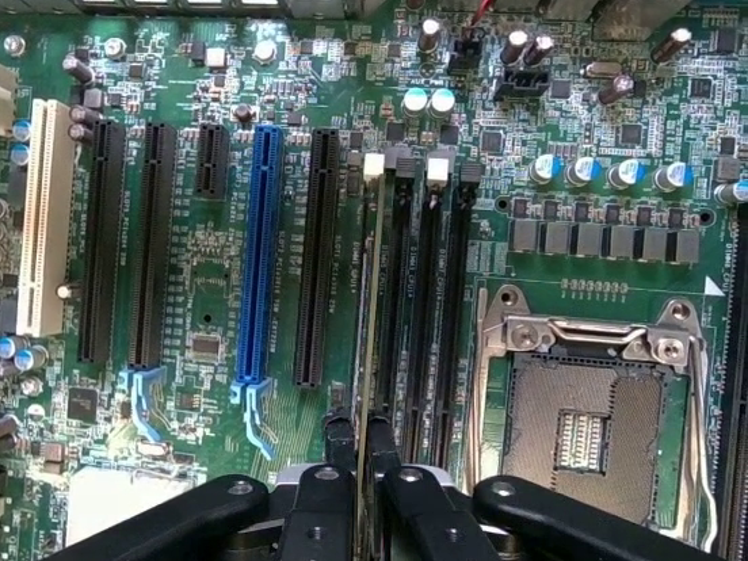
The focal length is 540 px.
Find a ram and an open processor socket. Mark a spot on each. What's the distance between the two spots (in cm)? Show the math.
Ram: pixel (366, 319), depth ≈ 18.8 cm
Open processor socket: pixel (586, 419), depth ≈ 18.0 cm
Gap across the image ≈ 8.1 cm
Depth gap = 18.8 - 18.0 = 0.8 cm
Distance = √(gap across the image² + depth gap²) = √(8.1² + 0.8²) = 8.1 cm
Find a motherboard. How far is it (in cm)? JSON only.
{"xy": [206, 290], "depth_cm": 19.8}
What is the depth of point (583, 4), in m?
0.170
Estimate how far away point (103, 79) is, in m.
0.202
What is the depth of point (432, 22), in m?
0.176
